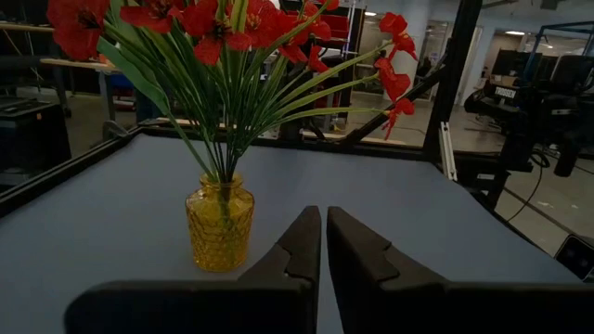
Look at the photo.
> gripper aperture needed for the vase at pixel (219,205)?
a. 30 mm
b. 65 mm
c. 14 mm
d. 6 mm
b
